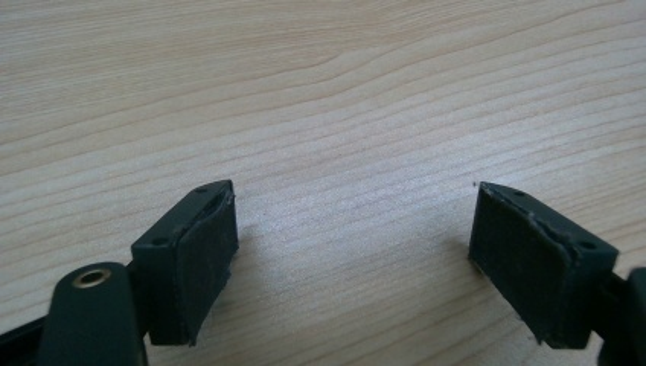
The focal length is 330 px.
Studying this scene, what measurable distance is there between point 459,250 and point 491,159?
4.1 centimetres

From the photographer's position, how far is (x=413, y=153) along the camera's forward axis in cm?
13.2

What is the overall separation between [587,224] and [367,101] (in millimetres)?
96

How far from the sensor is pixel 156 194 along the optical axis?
0.122 metres

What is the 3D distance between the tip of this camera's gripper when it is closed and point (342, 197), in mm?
10

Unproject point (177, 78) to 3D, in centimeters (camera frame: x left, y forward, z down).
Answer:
(6.4, 14.5, -4.6)

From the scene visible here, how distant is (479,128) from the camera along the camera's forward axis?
13.7 centimetres

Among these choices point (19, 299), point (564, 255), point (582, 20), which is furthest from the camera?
point (582, 20)

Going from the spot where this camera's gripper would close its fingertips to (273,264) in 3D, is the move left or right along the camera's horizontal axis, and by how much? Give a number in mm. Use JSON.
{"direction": "left", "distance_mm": 26}

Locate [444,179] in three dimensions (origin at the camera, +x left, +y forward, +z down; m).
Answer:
(-0.047, 0.127, -0.002)

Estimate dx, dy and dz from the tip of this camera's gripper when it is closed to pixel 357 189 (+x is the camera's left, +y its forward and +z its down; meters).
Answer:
(-0.003, 0.011, -0.005)

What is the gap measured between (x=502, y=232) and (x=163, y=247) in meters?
0.078

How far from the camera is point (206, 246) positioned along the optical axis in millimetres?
76

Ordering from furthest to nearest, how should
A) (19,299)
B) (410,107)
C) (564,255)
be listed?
(410,107)
(19,299)
(564,255)

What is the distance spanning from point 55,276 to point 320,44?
0.137 m

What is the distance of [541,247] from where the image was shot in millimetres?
70

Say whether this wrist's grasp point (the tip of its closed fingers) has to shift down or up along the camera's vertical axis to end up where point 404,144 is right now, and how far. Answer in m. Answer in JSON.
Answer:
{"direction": "up", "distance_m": 0.023}

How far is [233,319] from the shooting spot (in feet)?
0.345

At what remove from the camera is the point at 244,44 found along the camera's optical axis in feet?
0.503

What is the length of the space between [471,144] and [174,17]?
152mm

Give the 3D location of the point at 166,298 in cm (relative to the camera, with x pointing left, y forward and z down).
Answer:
(3.1, 6.6, 2.3)

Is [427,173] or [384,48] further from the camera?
[384,48]

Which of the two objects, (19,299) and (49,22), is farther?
(49,22)

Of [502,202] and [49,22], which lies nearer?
[502,202]

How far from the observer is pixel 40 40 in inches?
6.05

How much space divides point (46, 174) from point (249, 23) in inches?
4.24

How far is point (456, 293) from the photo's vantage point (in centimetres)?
11.0
